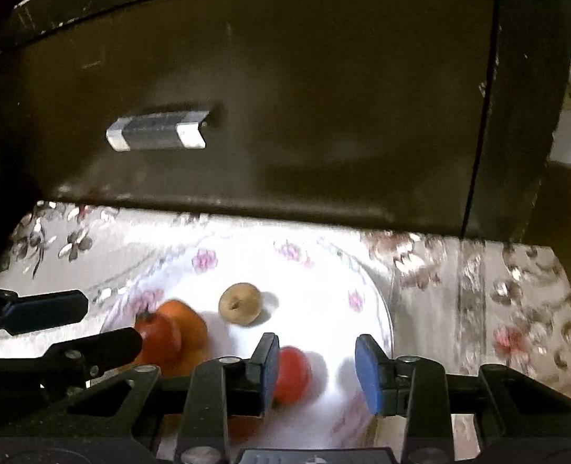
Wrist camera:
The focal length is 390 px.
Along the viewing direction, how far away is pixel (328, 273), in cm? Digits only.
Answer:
24.0
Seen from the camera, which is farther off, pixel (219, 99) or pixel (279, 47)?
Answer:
pixel (219, 99)
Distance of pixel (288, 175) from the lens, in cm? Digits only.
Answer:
27.7
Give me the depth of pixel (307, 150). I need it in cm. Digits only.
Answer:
25.7
